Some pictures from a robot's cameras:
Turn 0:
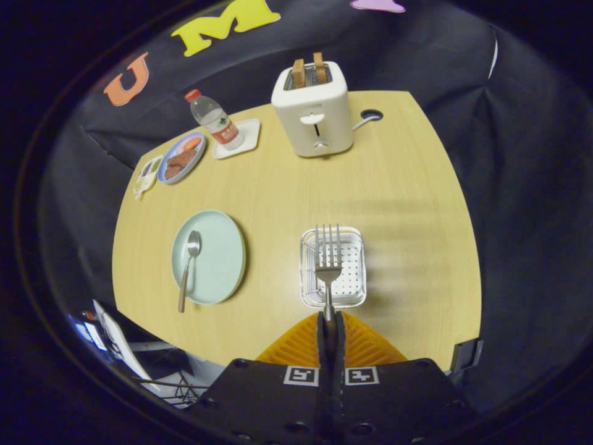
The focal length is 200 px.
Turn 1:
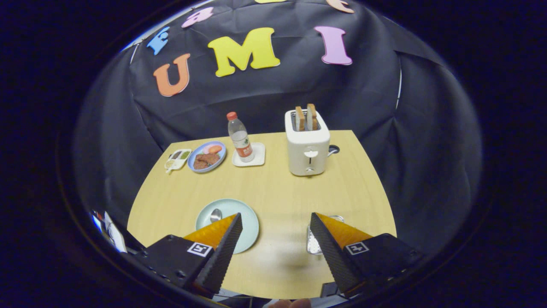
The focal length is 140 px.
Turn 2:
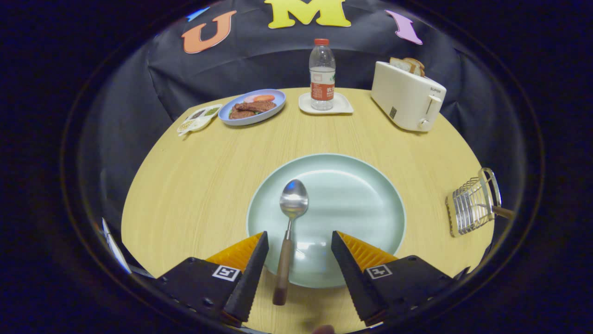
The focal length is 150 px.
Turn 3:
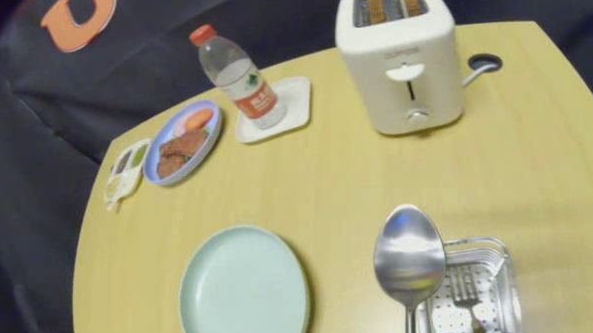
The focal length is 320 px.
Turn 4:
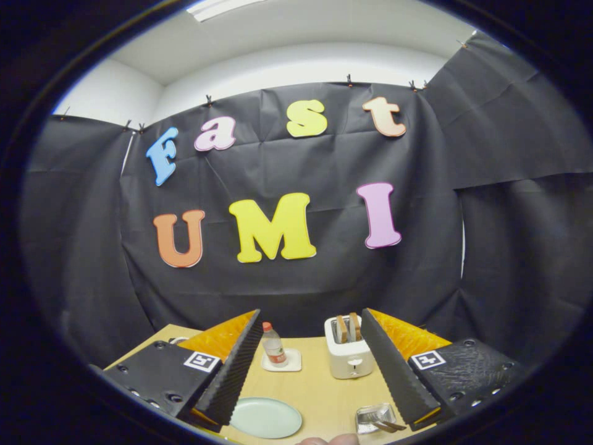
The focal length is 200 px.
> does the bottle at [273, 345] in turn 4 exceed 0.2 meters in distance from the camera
Yes.
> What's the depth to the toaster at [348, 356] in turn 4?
About 0.363 meters from the camera.
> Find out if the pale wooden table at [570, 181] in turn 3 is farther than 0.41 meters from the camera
No.
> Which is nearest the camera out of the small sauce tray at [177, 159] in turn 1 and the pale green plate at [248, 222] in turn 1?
Going with the pale green plate.
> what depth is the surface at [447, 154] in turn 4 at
Around 0.705 meters.
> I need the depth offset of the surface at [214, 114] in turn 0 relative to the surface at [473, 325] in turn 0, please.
Around 0.165 meters, I think.
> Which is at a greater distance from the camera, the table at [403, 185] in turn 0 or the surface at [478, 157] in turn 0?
The surface at [478, 157] in turn 0 is deeper.
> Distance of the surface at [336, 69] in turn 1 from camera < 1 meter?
Yes.
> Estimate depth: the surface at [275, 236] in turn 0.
Looks like 0.353 meters.
